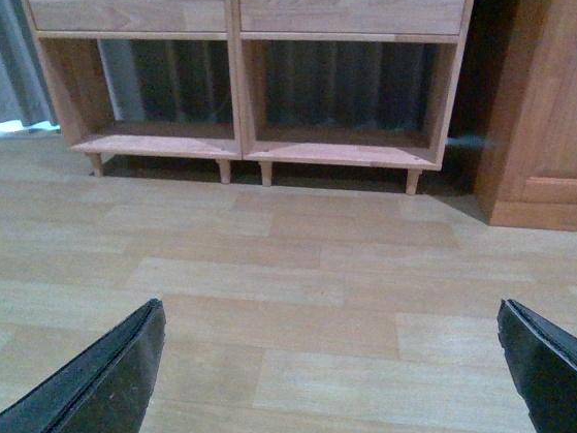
Operator: How far off is the spot at x=437, y=232 from whoever took this picture, in m? Reply in plain English.
Robot: I'd estimate 1.050 m.
Operator: The spot at x=477, y=185 — depth, in m? Reply in plain English.
Robot: It's about 1.187 m away.
Operator: Camera distance of the spot at x=262, y=194, in m? Reply in plain English.
Robot: 1.218 m from the camera.
Operator: the depth at the spot at x=189, y=22, in m? Reply in plain English.
Robot: About 1.100 m.
Operator: how far past the spot at x=569, y=385 is the spot at x=345, y=310, depth-wise
Answer in m. Reply in plain English.
Robot: My estimate is 0.757 m.
Operator: What's the camera depth reading for the spot at x=262, y=142, in m? Reply in plain English.
Robot: 1.384 m, roughly.
Operator: What distance is there between the spot at x=189, y=22 and the spot at x=477, y=185, in m? Reply in plain English.
Robot: About 0.924 m.
